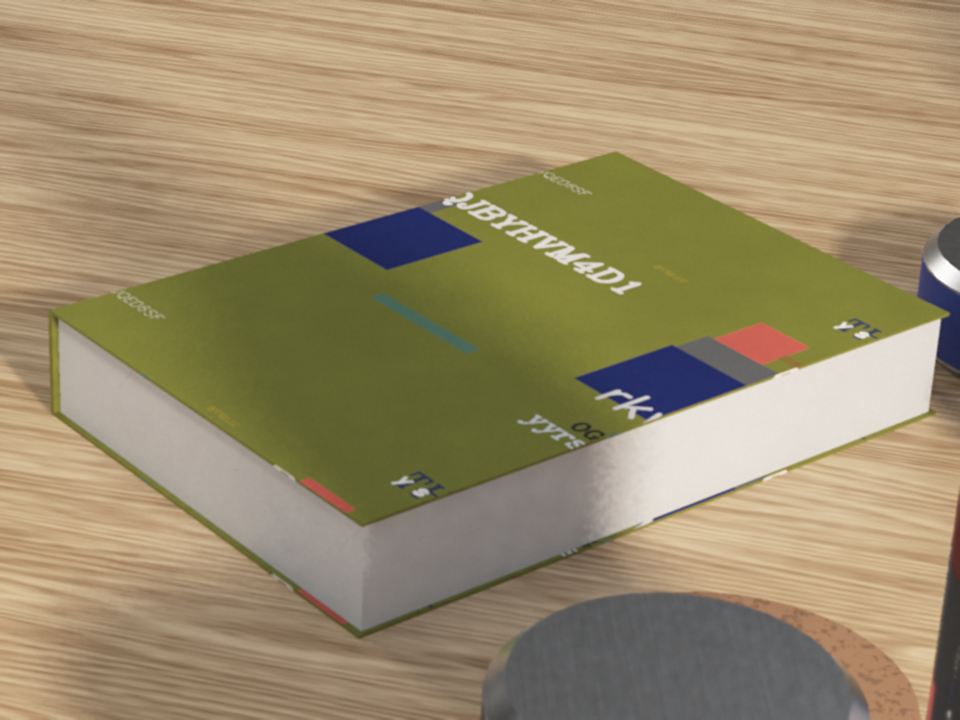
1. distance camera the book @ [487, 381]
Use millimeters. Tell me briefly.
Depth: 799 mm.
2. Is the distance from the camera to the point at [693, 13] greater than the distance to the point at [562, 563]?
Yes
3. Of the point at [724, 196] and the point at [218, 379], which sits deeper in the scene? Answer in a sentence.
The point at [724, 196] is more distant.
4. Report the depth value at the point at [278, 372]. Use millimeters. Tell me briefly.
798 mm, roughly.
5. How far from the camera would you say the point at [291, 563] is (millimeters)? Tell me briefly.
Depth: 760 mm.
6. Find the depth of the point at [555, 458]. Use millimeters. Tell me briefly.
765 mm from the camera.
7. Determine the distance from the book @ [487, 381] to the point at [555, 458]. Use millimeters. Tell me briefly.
~44 mm
